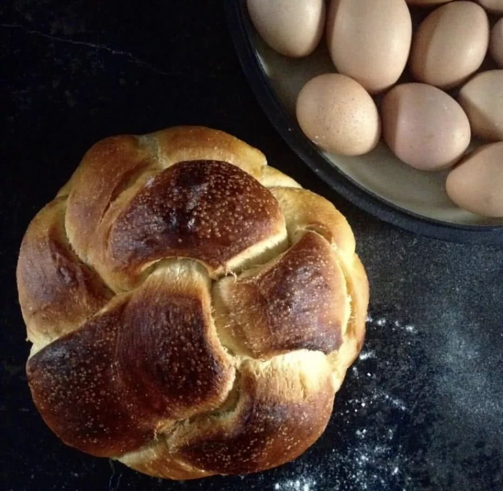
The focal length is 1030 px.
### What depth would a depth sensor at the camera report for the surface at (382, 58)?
Around 0.604 m.

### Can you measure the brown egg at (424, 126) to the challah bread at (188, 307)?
I'd say 0.184 m.

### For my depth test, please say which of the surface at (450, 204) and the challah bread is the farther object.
That would be the surface at (450, 204).

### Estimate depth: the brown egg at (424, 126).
It's about 0.611 m away.

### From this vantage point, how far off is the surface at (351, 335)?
Around 0.596 m.

